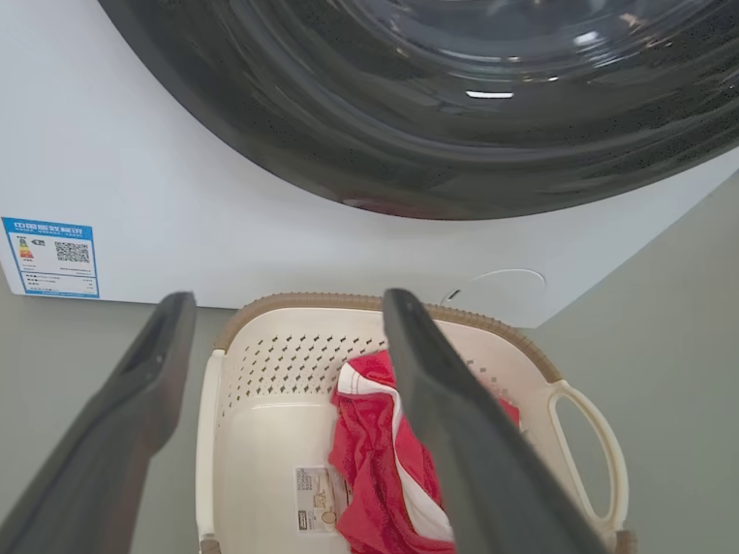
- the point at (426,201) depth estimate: 37.2 centimetres
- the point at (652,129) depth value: 35.7 centimetres
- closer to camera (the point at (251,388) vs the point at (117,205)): The point at (117,205)
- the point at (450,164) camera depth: 35.1 centimetres
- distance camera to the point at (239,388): 44.1 centimetres
